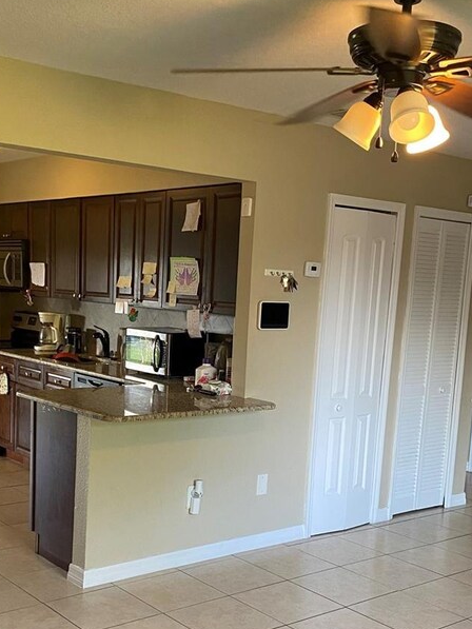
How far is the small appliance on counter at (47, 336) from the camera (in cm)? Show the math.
Opposite edges: (52, 312), (47, 355)
Actual size ≈ 37.7 cm
Apparent size = √((52 - 47)² + (355 - 312)²) = 43 px
Focal length ≈ 760 px
Depth = focal length · actual size / apparent size = 760 · 37.7 / 43 = 666.3 cm
